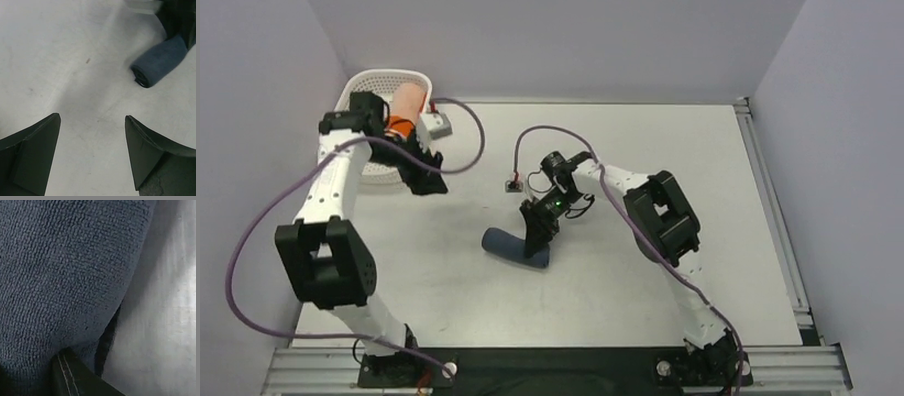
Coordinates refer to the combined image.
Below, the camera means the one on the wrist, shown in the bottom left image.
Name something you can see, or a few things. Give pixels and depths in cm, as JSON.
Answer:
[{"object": "navy towel", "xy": [71, 237], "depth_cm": 10.8}]

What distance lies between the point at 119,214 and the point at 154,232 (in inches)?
1.32

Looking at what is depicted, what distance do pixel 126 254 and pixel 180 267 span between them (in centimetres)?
2.7

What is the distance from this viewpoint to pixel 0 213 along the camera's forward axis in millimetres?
110

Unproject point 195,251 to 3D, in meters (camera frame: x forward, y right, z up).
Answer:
(0.133, 0.035, 0.017)

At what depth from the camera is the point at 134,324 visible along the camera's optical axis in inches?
5.83

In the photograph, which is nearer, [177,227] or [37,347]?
[37,347]

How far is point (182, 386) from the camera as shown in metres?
0.137

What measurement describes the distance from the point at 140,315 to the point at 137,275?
0.055 ft

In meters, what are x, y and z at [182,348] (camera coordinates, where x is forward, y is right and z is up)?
(0.137, 0.031, -0.019)

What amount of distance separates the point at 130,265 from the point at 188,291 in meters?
0.026

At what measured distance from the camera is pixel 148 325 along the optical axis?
144 millimetres

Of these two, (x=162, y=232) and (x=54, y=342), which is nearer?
(x=54, y=342)

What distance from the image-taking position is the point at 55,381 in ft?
0.350

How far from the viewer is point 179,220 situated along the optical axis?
13.6cm

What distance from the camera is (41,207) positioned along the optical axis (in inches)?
4.14

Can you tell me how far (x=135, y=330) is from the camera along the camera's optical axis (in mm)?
147
